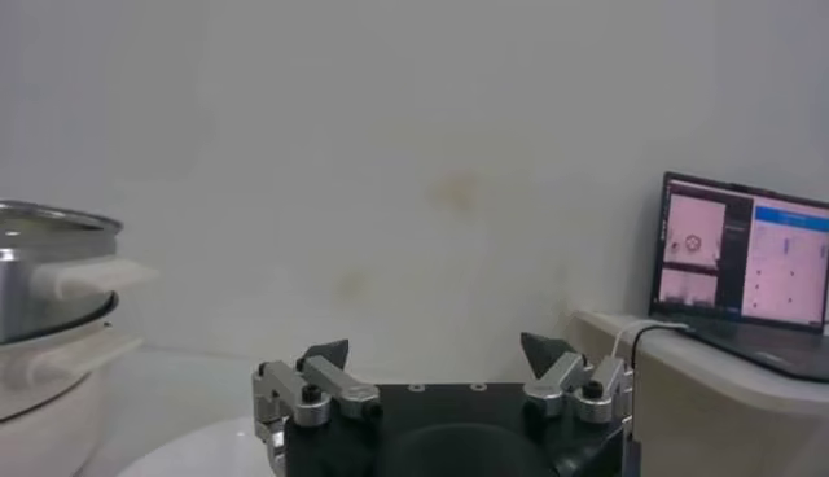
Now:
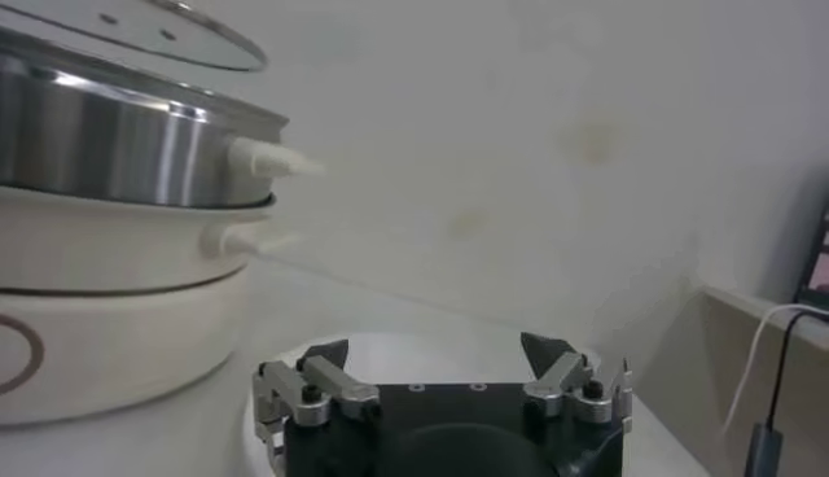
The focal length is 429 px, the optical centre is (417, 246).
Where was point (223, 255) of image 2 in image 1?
[33, 386]
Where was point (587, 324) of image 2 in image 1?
[480, 363]
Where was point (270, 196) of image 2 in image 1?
[109, 301]
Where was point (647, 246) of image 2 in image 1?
[521, 282]
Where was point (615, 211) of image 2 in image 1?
[487, 254]
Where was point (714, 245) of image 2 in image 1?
[579, 273]
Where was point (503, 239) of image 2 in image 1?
[388, 294]
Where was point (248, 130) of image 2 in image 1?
[55, 255]
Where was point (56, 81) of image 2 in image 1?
out of view
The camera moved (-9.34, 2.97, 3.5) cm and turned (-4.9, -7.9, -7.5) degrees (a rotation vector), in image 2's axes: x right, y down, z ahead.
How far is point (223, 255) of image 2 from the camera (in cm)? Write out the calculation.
In image 1: (33, 386)
Lens distortion: small
Corrected for the turn = (33, 386) rotated by (4.9, 7.9, 7.5) degrees = (123, 293)
Parallax in x = 123 - 223 = -100 px
Pixels from centre = 123 - 417 = -294 px
Depth = (focal length * move right - pixels from centre * move ahead) / parallax = (429 * (-9.34) - (-294) * 3.5) / (-100) = (-4006.86 - (-1029)) / (-100) = -2977.86 / (-100) = 29.8 cm
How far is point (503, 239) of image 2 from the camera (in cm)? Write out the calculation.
In image 1: (388, 294)
Lens distortion: small
Corrected for the turn = (388, 294) rotated by (4.9, 7.9, 7.5) degrees = (444, 257)
Parallax in x = 444 - 503 = -59 px
Pixels from centre = 444 - 417 = 27 px
Depth = (focal length * move right - pixels from centre * move ahead) / parallax = (429 * (-9.34) - 27 * 3.5) / (-59) = (-4006.86 - 94.5) / (-59) = -4101.36 / (-59) = 69.5 cm
